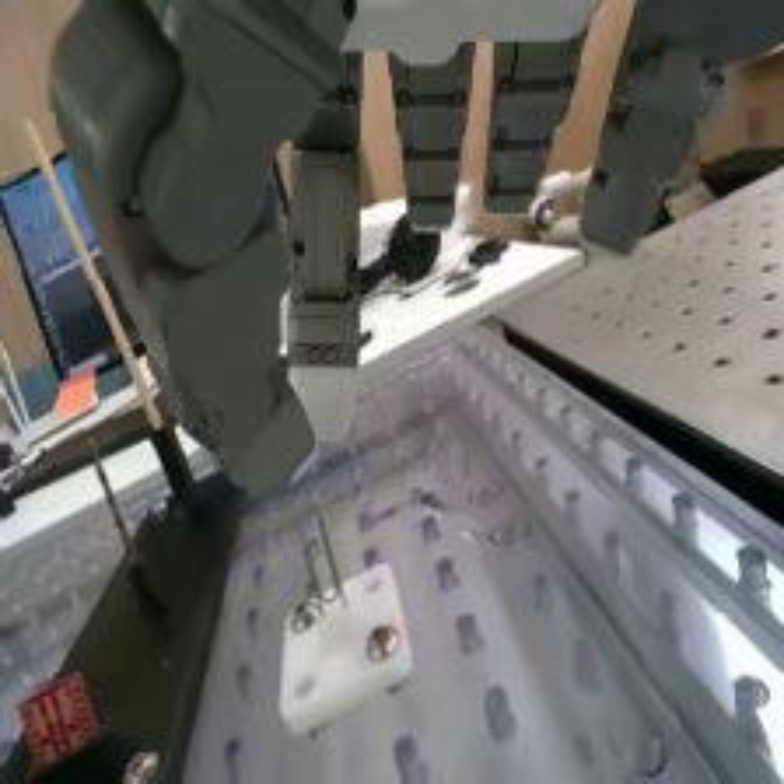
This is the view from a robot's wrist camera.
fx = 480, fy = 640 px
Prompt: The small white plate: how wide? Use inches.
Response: 1.5 in

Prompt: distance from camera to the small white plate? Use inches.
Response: 5.4 in

